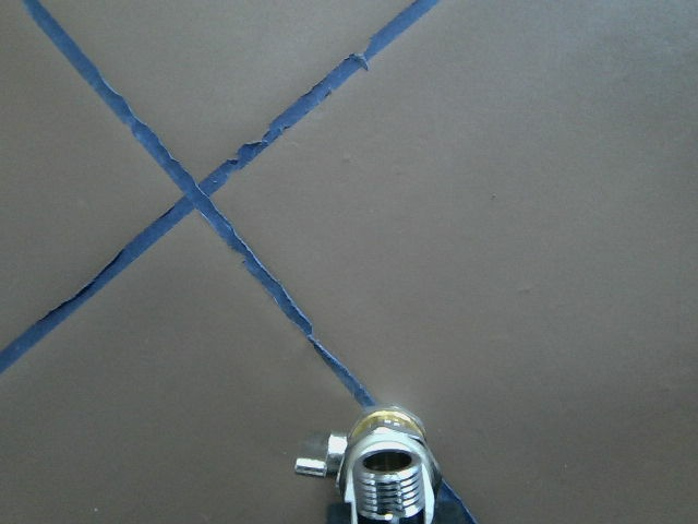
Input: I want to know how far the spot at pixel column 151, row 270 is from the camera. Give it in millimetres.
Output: The camera is 295 millimetres from the spot at pixel column 151, row 270.
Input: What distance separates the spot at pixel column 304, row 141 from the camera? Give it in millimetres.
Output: 298 millimetres or so.
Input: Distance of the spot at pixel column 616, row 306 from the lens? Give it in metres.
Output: The spot at pixel column 616, row 306 sits about 0.283 metres away.
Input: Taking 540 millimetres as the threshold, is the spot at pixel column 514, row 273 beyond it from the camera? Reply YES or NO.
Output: NO
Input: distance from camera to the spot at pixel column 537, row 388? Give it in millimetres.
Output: The camera is 281 millimetres from the spot at pixel column 537, row 388.
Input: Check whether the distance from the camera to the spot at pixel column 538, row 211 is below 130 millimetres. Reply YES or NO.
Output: NO
